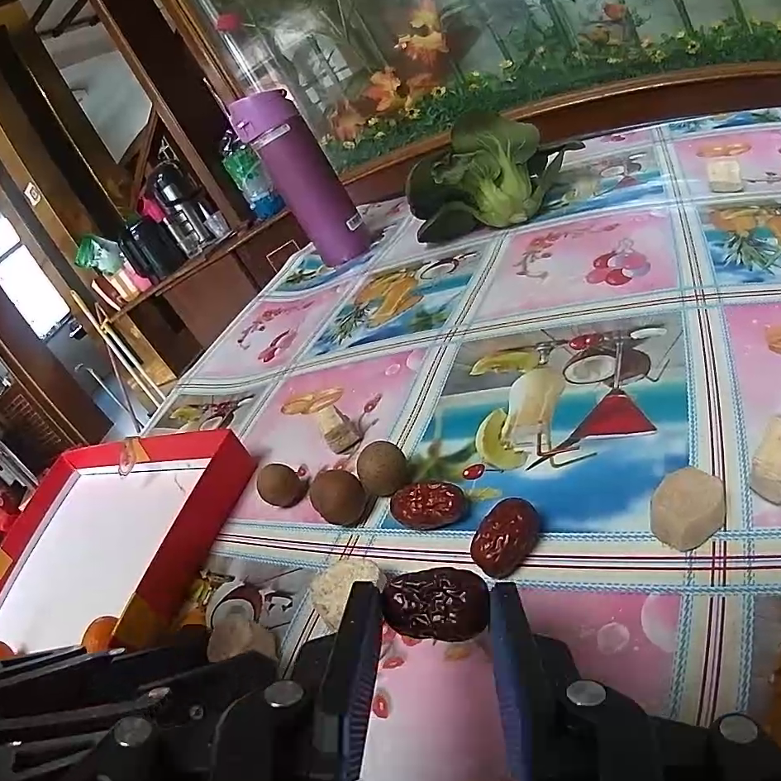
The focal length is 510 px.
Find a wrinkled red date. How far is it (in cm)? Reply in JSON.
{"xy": [506, 538], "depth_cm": 16.5}
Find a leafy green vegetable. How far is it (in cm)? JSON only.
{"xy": [497, 176], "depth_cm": 35.9}
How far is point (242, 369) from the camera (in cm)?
42.7
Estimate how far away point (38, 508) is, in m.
0.36
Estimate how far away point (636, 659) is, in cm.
13.0
